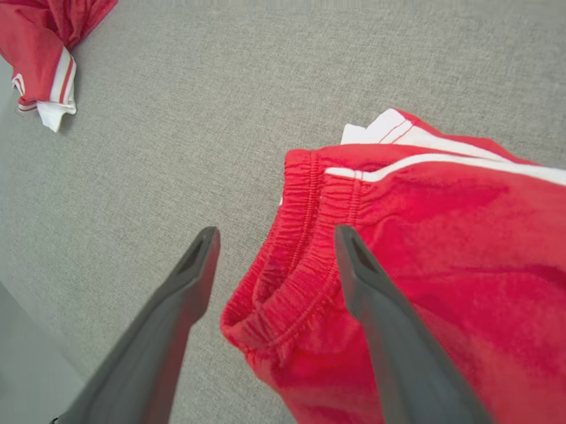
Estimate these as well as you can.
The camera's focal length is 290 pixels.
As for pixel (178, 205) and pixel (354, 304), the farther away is pixel (178, 205).
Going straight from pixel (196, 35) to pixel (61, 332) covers 0.290 m.
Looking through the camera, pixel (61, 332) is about 0.242 m away.
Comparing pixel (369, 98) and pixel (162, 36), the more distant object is pixel (162, 36).
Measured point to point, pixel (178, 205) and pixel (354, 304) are 0.161 m apart.
